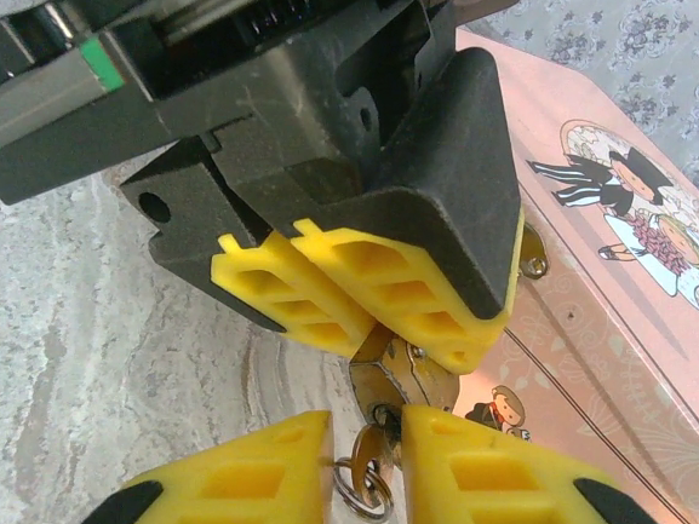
<question>Checking: how far is the silvery key at (367, 456) from my camera right now (meters)? Use a full sentence.</question>
<answer>The distance from the camera to the silvery key at (367, 456) is 0.094 m.</answer>
<question>Quick check: how far is the spot at (138, 148) from the spot at (230, 178) (meters)? Use a full sentence.</question>
<answer>The real-world distance between the spot at (138, 148) and the spot at (230, 178) is approximately 0.014 m.</answer>
<question>I'm trying to figure out if the spot at (138, 148) or the small brass padlock at (427, 370) is closer to the camera. Which? Use a full sentence.</question>
<answer>Measured from the camera, the closer of the spot at (138, 148) and the small brass padlock at (427, 370) is the spot at (138, 148).</answer>
<question>How far would I have to move to get from the silvery key at (367, 456) to the small brass padlock at (427, 370) in a straight line (meters)? Use a full sentence.</question>
<answer>The direct distance between the silvery key at (367, 456) and the small brass padlock at (427, 370) works out to 0.022 m.</answer>
<question>How far is the spot at (453, 392) to the spot at (481, 195) (meters)? Use a full sentence.</question>
<answer>Going straight from the spot at (453, 392) to the spot at (481, 195) covers 0.057 m.</answer>
<question>How much more remote from the camera is the spot at (310, 315) than the spot at (309, 481) (meters)? Use a full sentence.</question>
<answer>Along the depth axis, the spot at (310, 315) lies beyond the spot at (309, 481) by 0.031 m.</answer>
<question>What's the depth to the spot at (230, 178) (meters)? Use a full sentence.</question>
<answer>The spot at (230, 178) appears at a camera distance of 0.061 m.</answer>
